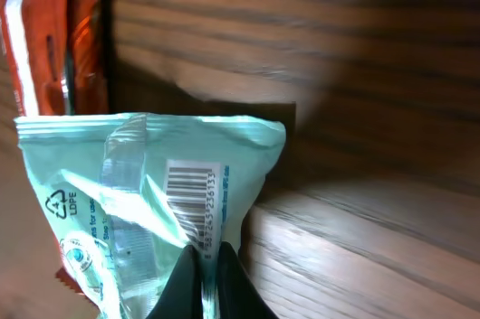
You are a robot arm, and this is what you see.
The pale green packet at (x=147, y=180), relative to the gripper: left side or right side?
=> left
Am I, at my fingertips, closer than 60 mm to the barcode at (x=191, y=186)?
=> yep
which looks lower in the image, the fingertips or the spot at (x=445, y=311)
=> the spot at (x=445, y=311)
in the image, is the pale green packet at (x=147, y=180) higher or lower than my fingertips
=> higher
